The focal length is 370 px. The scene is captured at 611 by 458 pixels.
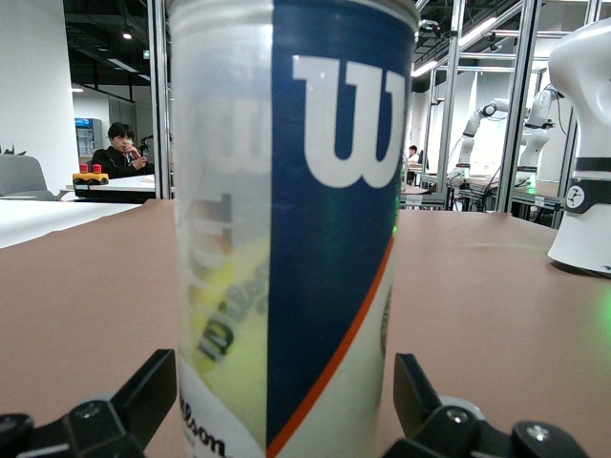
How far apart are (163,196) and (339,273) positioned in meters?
1.287

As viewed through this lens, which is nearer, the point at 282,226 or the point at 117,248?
the point at 282,226

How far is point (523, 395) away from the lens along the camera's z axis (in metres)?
0.275

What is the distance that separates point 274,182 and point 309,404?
0.210 feet

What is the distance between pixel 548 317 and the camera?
416mm

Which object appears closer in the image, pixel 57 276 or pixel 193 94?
pixel 193 94

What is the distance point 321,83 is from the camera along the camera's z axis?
0.087 m

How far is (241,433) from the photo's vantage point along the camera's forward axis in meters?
0.108

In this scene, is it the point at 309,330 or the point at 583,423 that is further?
the point at 583,423

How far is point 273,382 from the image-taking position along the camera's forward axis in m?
0.103

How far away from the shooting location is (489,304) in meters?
0.446

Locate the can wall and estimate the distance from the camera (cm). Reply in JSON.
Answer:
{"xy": [285, 230], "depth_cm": 9.5}

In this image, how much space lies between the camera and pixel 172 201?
1.272 meters

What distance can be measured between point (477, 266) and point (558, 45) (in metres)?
0.377

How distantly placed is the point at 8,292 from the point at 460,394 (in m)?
0.507

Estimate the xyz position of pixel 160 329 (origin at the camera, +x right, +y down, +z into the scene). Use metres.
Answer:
(-0.144, 0.094, 0.360)

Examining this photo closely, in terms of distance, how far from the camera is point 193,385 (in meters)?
0.114

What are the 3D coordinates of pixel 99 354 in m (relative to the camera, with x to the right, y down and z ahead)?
(-0.178, 0.103, 0.312)
